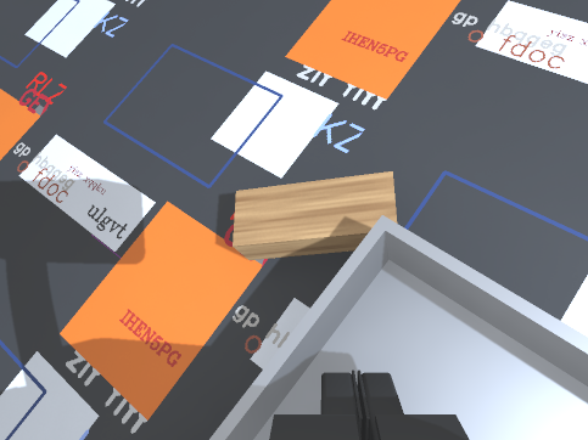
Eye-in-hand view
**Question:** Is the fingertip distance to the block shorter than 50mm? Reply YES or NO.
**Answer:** NO

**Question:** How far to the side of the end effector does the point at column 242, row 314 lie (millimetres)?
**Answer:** 39mm left

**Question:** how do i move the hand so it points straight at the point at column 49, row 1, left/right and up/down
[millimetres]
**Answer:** 171mm left / 164mm up

